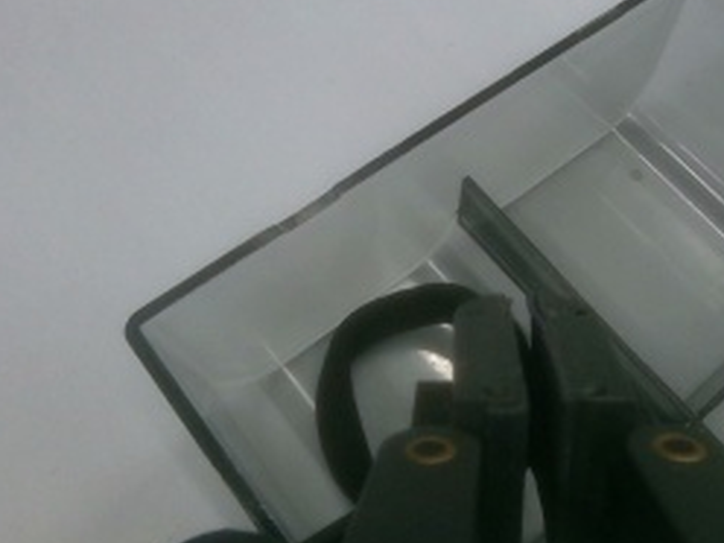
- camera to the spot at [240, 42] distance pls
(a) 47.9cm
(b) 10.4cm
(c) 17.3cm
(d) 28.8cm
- c
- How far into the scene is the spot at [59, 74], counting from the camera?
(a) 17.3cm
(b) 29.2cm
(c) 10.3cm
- a
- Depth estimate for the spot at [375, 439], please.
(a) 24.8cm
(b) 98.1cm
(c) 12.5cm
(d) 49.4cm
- c
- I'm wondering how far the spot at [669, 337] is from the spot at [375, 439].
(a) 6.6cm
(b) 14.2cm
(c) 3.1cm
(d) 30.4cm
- a
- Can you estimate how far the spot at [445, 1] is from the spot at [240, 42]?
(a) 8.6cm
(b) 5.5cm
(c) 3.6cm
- b
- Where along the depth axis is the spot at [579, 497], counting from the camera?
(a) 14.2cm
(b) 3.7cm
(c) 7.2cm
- c
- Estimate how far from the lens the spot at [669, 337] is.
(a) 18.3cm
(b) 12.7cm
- b
